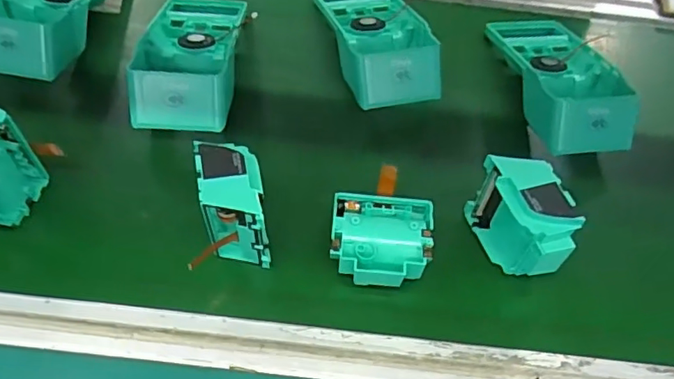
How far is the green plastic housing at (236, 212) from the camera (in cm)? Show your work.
Edge pixels: (225, 143), (238, 261)
Real size ≈ 8.8 cm
Apparent size = √((238 − 225)² + (261 − 143)²) = 119 px
Focal length ≈ 530 px
Depth = focal length × real size / apparent size = 530 × 8.8 / 119 = 39.2 cm
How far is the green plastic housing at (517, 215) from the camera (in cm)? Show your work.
Edge pixels: (464, 216), (585, 217)
Real size ≈ 9.1 cm
Apparent size = √((585 − 464)² + (217 − 216)²) = 121 px
Depth = focal length × real size / apparent size = 530 × 9.1 / 121 = 39.9 cm
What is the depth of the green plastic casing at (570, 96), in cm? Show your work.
Edge pixels: (486, 25), (630, 148)
Real size ≈ 17.9 cm
Apparent size = √((630 − 486)² + (148 − 25)²) = 189 px
Depth = focal length × real size / apparent size = 530 × 17.9 / 189 = 50.2 cm
